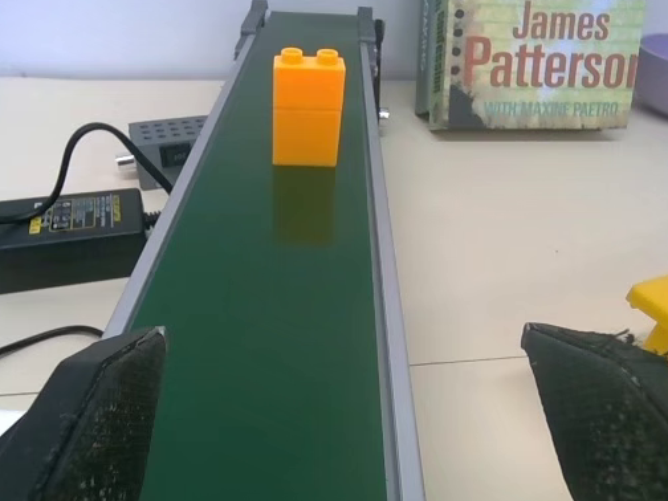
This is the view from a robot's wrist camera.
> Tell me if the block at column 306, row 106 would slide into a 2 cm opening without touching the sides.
No
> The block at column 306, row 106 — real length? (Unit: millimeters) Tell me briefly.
The actual length of the block at column 306, row 106 is close to 50 mm.
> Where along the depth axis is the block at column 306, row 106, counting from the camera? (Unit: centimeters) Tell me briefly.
Looking through the camera, the block at column 306, row 106 is about 23.6 cm away.
